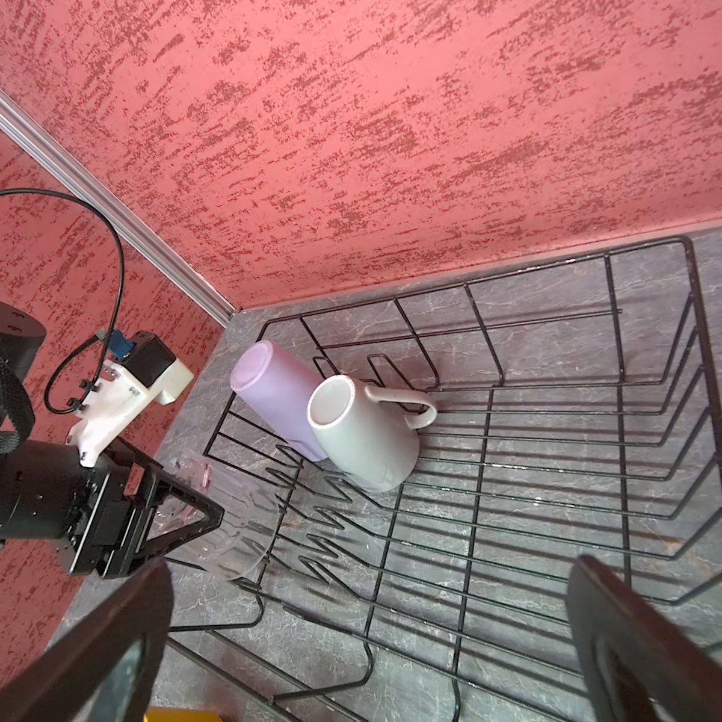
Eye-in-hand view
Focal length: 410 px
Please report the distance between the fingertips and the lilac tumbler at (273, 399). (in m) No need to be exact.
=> 0.33m from the fingertips.
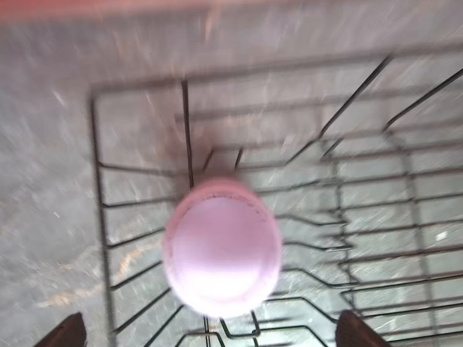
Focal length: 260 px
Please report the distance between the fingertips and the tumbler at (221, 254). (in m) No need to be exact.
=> 0.04m from the fingertips.
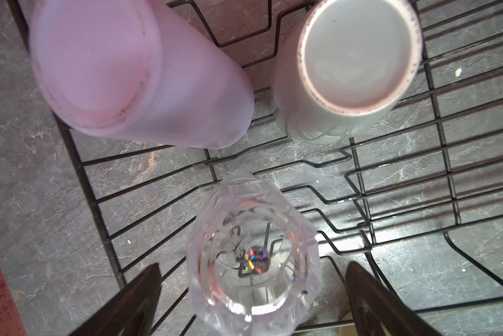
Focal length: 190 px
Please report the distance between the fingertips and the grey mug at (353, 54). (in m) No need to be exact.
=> 0.11m from the fingertips.
